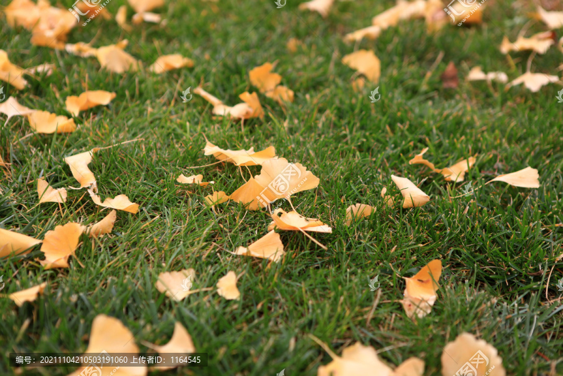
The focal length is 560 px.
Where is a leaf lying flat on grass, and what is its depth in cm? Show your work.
Position in the image: (520, 178)
Edges: (485, 183), (538, 178)
Size in the image = sqrt((538 - 485)^2 + (183 - 178)^2) = 53 px
True size: about 4.9 cm
Depth = focal length * true size / size in the image = 560 * 4.9 / 53 = 51.8 cm
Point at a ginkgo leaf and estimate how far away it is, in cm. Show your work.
Position in the image: (240, 155)
Edges: (203, 151), (273, 157)
Size in the image = sqrt((273 - 203)^2 + (157 - 151)^2) = 70 px
True size: about 6.1 cm
Depth = focal length * true size / size in the image = 560 * 6.1 / 70 = 48.8 cm
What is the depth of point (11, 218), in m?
0.454
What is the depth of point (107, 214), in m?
0.468
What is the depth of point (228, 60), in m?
0.649
